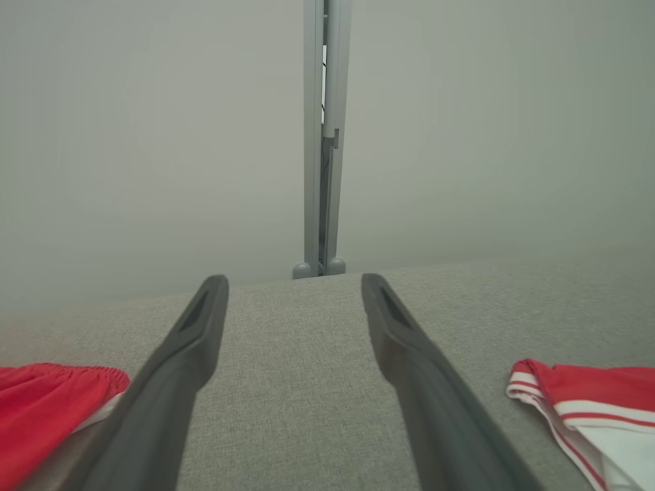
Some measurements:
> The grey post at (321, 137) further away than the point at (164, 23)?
yep
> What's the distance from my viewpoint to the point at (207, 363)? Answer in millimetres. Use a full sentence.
The camera sees the point at (207, 363) at a depth of 74 millimetres.
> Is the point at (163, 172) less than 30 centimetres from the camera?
nope
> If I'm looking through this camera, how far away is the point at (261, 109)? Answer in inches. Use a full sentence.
Looking through the camera, the point at (261, 109) is about 22.0 inches away.
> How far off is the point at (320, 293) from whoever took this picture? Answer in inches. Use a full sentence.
The depth of the point at (320, 293) is 14.7 inches.
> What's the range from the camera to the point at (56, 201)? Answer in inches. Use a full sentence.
The distance between the lens and the point at (56, 201) is 21.1 inches.
